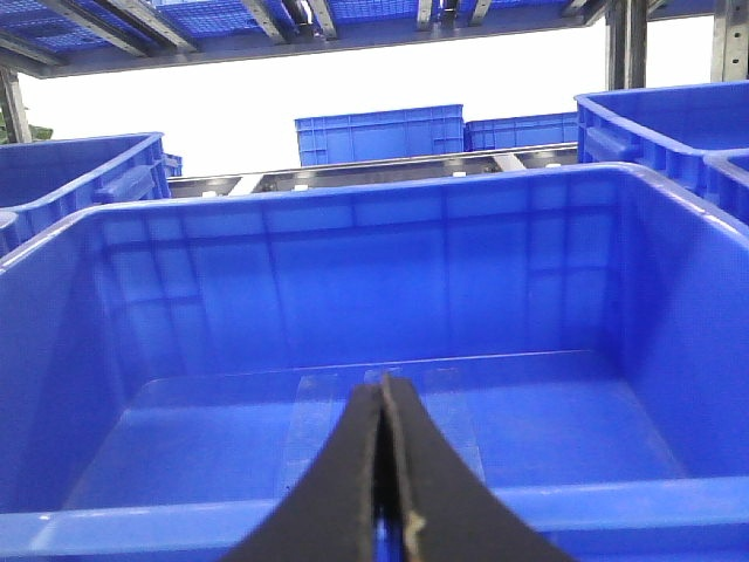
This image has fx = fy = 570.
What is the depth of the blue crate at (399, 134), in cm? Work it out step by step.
Actual span: about 41.8 cm
Opposite edges: (299, 142), (462, 128)
Span in the image = sqrt((462 - 299)^2 + (142 - 128)^2) = 164 px
Depth = focal length * actual span / span in the image = 570 * 41.8 / 164 = 145.3 cm
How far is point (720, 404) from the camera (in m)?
0.320
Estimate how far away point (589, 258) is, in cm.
45.7
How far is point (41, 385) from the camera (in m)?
0.369
